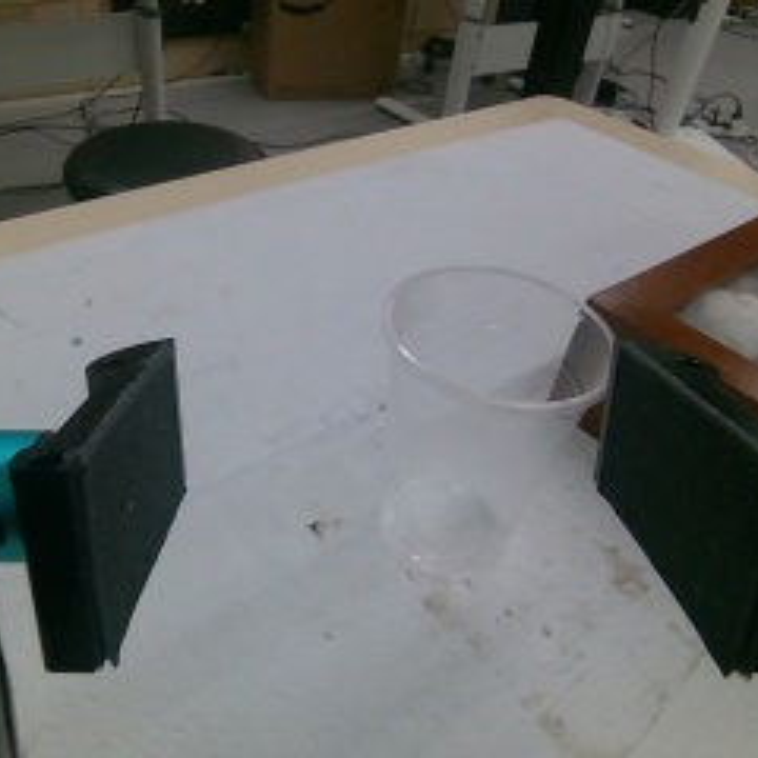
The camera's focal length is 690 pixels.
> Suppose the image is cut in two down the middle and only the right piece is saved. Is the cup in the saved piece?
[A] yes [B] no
A
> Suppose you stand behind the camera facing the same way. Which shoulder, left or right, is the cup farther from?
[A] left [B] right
A
